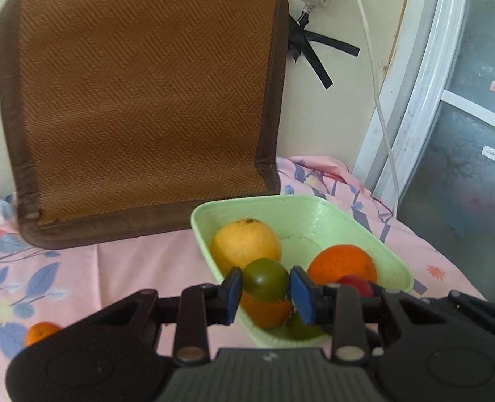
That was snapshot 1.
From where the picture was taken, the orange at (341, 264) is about 19.3 cm away.
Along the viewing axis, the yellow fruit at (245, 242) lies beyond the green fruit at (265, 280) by 7.7 cm.
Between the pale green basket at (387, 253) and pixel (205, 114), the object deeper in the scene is pixel (205, 114).
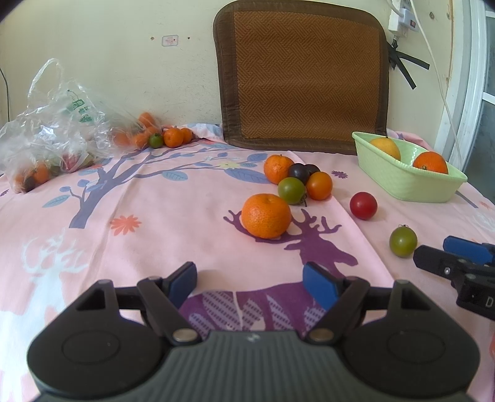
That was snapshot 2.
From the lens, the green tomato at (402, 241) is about 17.0 cm away.
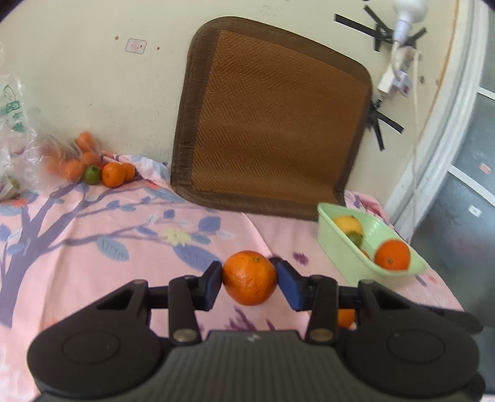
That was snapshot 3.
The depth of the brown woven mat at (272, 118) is 38.3 cm.
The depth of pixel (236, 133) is 38.2 cm.
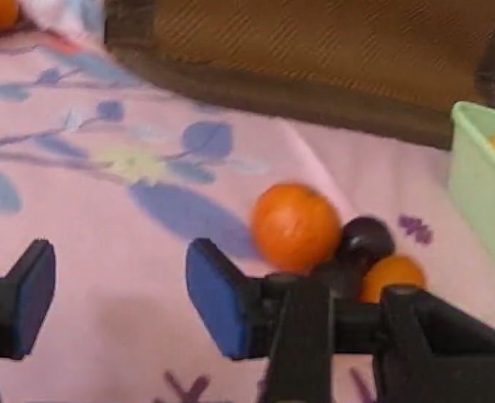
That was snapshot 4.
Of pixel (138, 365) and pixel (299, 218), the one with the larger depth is pixel (299, 218).
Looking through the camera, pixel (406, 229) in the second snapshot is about 17.4 cm away.
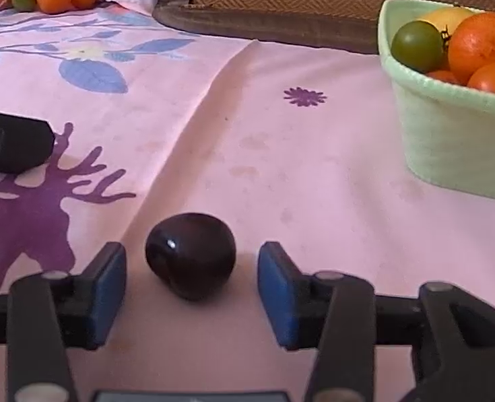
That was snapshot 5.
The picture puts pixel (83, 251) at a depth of 17.4 cm.
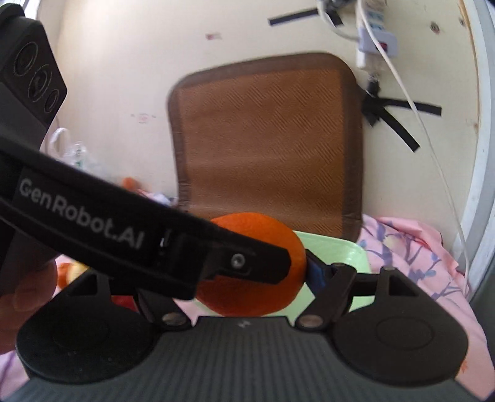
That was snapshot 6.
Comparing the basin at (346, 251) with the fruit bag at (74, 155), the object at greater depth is the fruit bag.
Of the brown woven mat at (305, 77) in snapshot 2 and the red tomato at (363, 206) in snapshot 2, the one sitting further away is the brown woven mat.
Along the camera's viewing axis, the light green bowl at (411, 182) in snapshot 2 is 23.9 cm out.
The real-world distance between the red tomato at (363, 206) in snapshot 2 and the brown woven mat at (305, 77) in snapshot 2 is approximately 32.9 cm.
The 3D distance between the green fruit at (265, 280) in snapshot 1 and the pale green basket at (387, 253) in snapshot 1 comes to 16.5 cm.
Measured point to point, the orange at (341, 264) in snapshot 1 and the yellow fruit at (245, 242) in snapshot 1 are 7.8 cm apart.
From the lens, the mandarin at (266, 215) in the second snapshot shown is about 18.1 cm away.
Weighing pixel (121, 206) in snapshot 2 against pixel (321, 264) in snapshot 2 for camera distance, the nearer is pixel (321, 264) in snapshot 2.
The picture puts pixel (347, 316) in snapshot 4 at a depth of 10.4 cm.
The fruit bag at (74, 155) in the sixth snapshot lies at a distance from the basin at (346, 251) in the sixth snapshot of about 66.5 cm.
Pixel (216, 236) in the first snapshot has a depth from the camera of 23.1 cm.
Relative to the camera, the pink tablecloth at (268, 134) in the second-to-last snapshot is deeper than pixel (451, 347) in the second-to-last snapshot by 17.8 cm.
